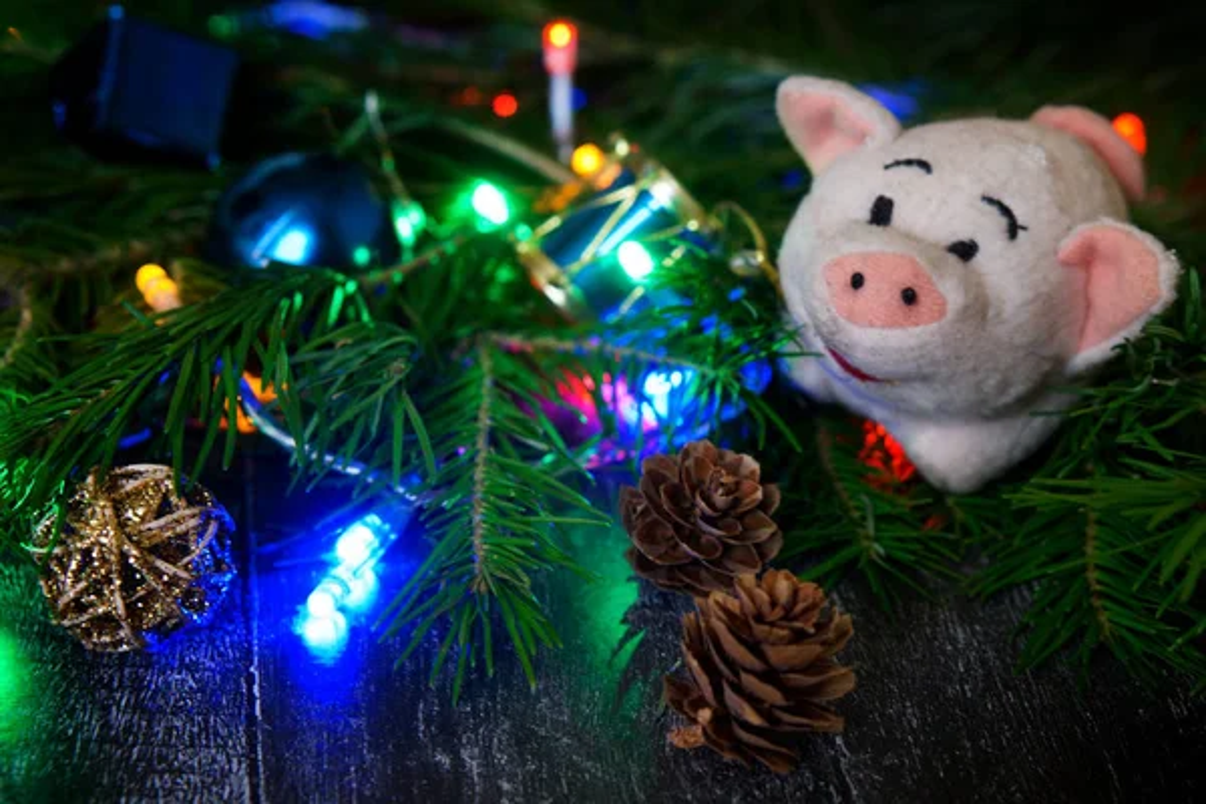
- Distance of the brown pine cone located at x=760, y=670 from camera < 57 centimeters?
A. No B. Yes
- B.
- How far is the point at x=652, y=101 beyond the blue glass ball ornament located at x=304, y=216 as seen from the camera?
A. 6.0 centimeters B. 12.5 centimeters
- B.
- how far away is the white plush pig toy located at x=963, y=270 from the camera in this shot
A. 11.6 centimeters B. 35.6 centimeters C. 20.3 centimeters D. 6.6 centimeters
- B.
- For my depth test, please say which of the point at x=821, y=405 and the point at x=105, y=531 is the farther object.
A. the point at x=821, y=405 B. the point at x=105, y=531
- A.
- I want to know how far the golden wicker ball ornament located at x=135, y=557 is from the camera.
A. 22.2 centimeters B. 34.4 centimeters
- B.
- Give the depth of the point at x=961, y=415 relative to the camera.
A. 37.9 centimeters B. 337.5 centimeters C. 78.5 centimeters D. 162.8 centimeters
- A.
